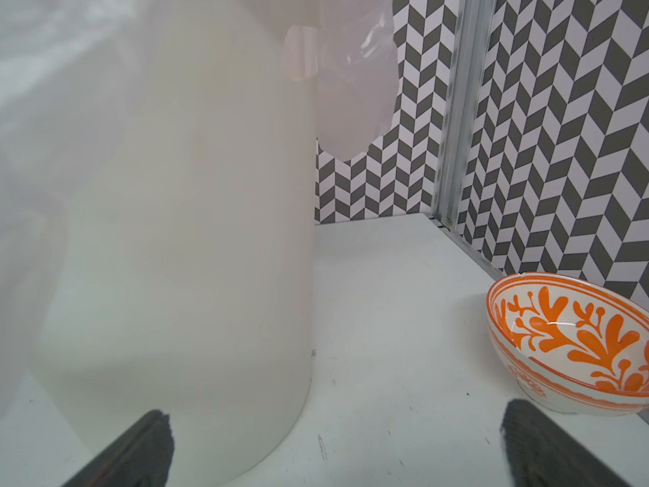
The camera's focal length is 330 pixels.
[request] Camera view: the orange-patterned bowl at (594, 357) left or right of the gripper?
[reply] right
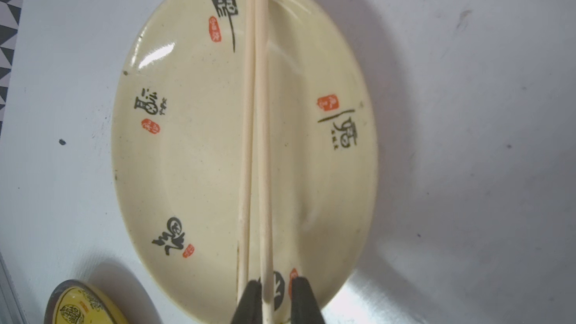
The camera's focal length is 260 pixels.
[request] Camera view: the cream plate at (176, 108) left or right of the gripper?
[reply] left
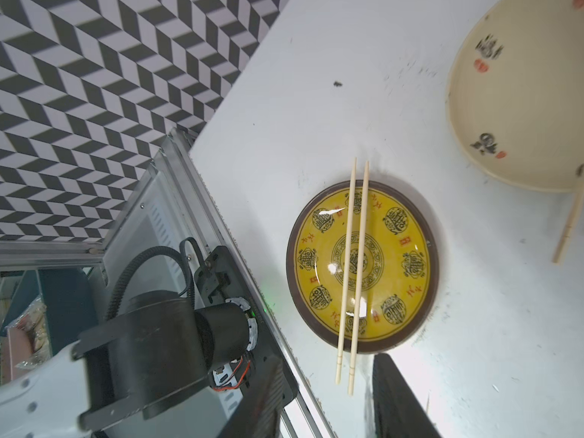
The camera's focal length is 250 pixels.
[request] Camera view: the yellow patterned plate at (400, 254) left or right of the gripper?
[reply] right
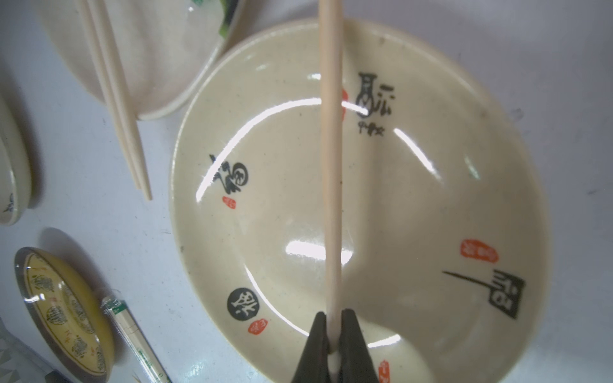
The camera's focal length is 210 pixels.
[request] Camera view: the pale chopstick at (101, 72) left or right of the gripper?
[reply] left
